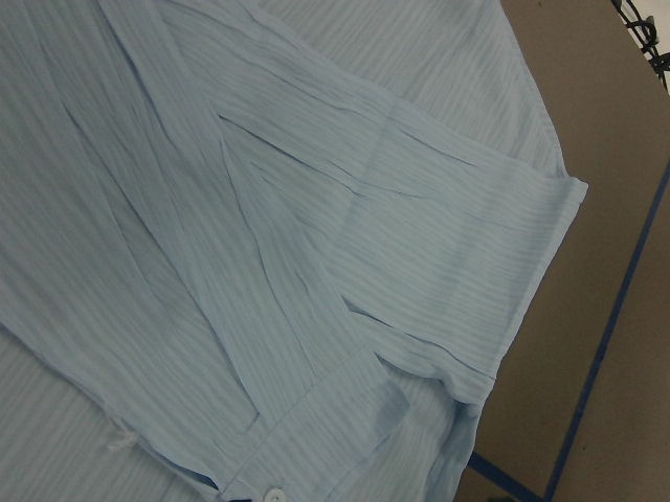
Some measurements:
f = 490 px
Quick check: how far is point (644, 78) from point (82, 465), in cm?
Close to 52.9 cm.
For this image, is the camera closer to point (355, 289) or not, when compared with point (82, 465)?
no
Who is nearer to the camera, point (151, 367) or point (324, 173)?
Point (151, 367) is closest.
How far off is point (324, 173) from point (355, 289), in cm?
Just about 6.8 cm.
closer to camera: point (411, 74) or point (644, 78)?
point (411, 74)
